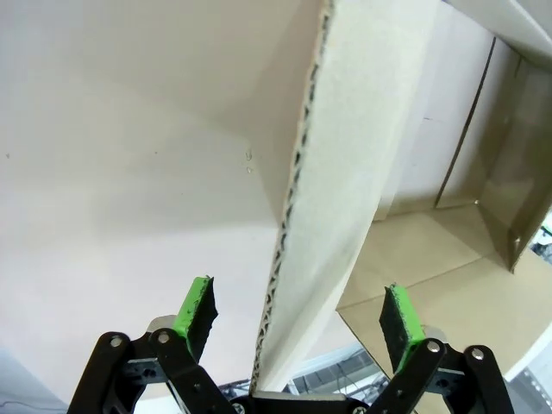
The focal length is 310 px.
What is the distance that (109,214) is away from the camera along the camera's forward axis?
22.3cm

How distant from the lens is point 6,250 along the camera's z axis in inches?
7.70

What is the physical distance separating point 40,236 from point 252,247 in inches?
7.74

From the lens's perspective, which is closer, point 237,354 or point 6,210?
point 6,210

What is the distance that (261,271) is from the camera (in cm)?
32.8

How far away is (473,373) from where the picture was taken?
0.245 feet

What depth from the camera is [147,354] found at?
0.304ft

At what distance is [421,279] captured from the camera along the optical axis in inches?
10.34

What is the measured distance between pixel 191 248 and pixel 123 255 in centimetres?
6.2

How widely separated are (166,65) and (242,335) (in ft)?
1.10

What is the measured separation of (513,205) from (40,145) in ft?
1.76

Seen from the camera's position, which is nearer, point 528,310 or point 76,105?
point 76,105

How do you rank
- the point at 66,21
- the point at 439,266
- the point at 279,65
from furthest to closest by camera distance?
the point at 439,266
the point at 279,65
the point at 66,21

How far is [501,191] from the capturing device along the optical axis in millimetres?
377

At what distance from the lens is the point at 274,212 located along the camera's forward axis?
0.29 meters

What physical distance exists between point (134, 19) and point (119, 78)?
4.0 centimetres

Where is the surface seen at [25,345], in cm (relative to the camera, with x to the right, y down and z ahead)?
(-29.8, 15.9, 25.9)

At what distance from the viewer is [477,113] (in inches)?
12.52

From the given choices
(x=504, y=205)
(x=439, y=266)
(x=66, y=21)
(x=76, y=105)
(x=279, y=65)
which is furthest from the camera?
(x=504, y=205)

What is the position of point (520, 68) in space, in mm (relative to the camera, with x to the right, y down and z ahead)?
(337, -197, 301)

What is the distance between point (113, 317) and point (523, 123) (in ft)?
1.89

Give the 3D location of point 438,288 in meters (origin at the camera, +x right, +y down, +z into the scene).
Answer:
(0.149, 0.071, 0.255)

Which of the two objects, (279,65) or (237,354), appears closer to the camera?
(279,65)
